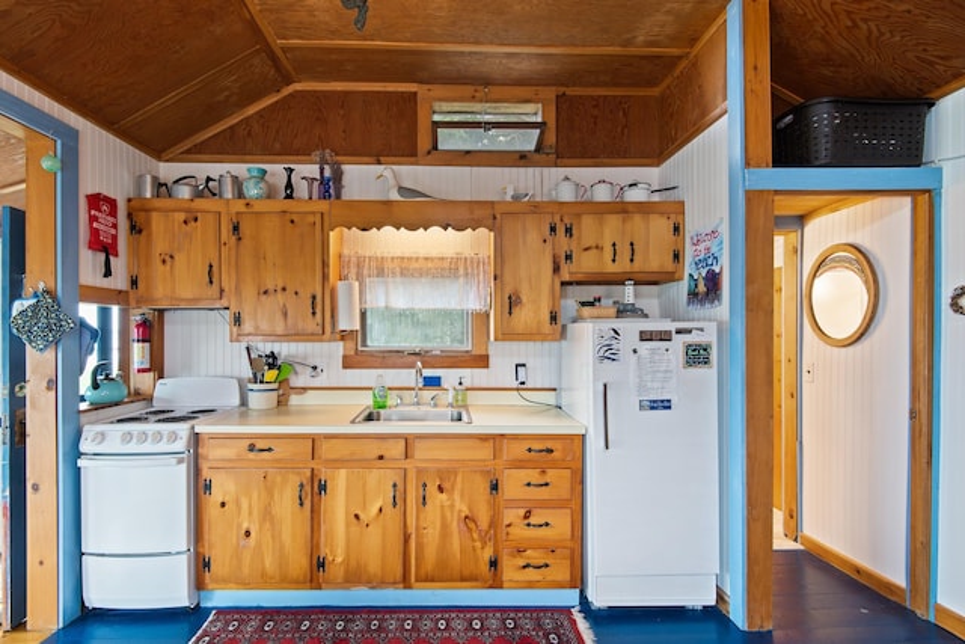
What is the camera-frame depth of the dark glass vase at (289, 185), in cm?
325.6
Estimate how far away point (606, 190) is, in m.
3.217
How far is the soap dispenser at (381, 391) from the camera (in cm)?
326.8
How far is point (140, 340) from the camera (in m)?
3.189
